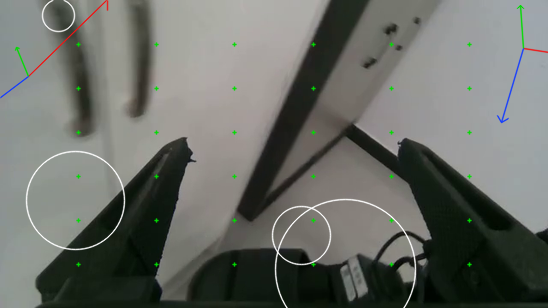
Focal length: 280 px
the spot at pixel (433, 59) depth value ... 96.6cm
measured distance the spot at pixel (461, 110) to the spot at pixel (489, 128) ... 11.4cm
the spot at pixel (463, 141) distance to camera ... 106.7cm
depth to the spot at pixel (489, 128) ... 101.3cm
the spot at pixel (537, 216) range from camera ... 102.4cm
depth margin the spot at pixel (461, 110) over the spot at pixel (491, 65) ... 13.5cm
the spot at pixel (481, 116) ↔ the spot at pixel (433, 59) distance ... 27.8cm
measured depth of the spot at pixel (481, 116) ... 101.0cm
